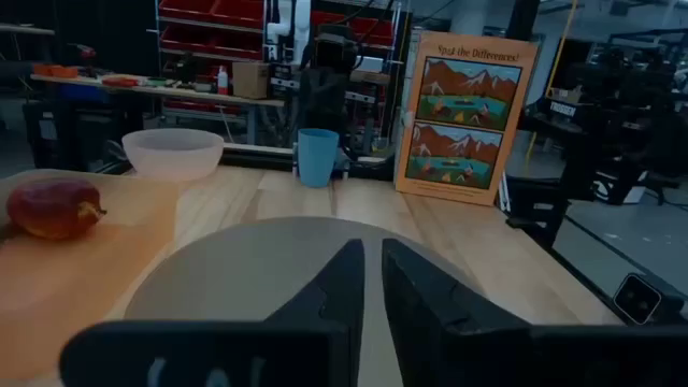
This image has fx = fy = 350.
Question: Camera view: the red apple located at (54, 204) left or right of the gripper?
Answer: Left

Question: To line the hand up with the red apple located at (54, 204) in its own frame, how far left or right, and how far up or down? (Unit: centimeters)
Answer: Left by 33.2 centimeters; down by 8.1 centimeters

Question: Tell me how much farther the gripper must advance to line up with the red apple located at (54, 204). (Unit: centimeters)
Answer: 25.4 centimeters

